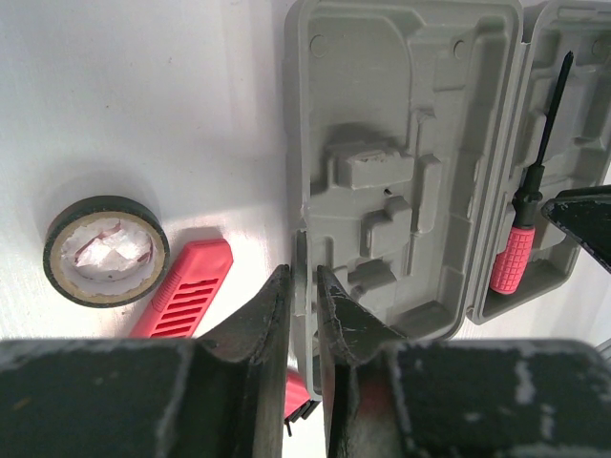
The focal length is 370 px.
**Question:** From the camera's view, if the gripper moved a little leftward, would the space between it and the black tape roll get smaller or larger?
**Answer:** smaller

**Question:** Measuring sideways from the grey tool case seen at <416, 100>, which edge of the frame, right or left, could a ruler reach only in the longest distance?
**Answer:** left

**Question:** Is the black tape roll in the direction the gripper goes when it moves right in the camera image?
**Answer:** no

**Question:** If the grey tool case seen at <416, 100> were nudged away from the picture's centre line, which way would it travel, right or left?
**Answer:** right

